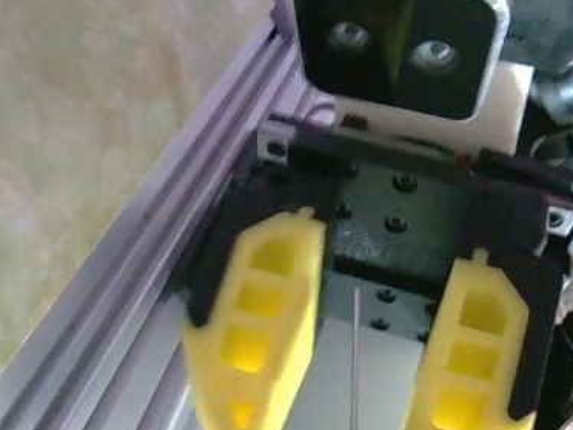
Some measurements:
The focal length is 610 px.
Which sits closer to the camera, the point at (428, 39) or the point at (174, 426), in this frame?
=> point at (428, 39)
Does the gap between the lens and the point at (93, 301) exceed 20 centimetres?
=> yes
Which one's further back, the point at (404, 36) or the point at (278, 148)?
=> point at (278, 148)
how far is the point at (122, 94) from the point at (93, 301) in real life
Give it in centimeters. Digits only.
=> 13.8
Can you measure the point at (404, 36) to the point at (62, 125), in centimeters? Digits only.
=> 27.3
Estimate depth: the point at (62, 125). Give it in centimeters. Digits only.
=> 35.5
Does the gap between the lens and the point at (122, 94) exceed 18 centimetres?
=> yes
